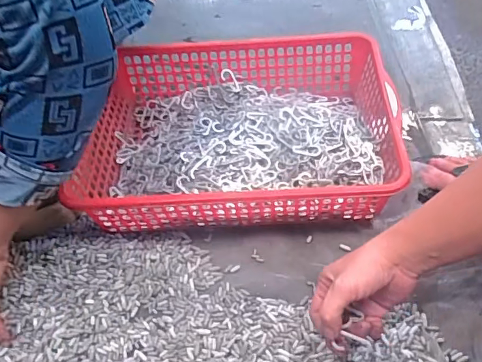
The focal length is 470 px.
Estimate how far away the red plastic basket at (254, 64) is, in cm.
63.9
